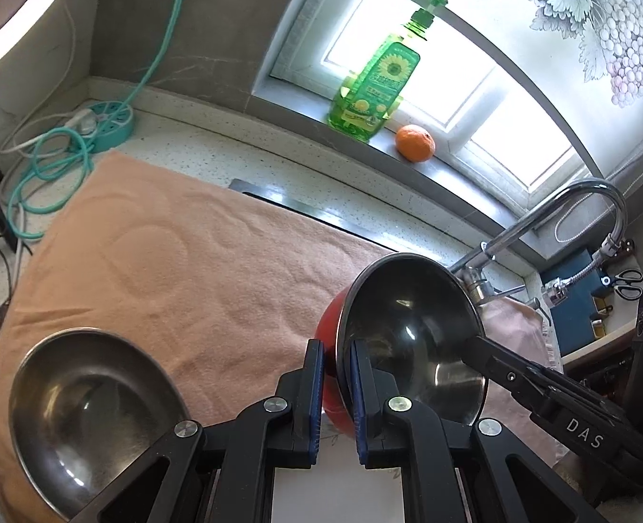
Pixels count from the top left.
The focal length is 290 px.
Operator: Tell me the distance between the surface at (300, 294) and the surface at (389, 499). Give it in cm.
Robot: Just about 24.1 cm.
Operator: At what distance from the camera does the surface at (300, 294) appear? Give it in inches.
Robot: Close to 12.4 in.
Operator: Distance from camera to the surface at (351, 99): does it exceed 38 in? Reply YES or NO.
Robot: NO
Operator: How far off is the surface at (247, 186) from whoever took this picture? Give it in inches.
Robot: Estimated at 16.4 in.
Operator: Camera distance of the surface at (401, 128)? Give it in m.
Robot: Somewhere near 0.479 m.
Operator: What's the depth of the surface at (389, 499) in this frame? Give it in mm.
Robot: That's 213 mm.
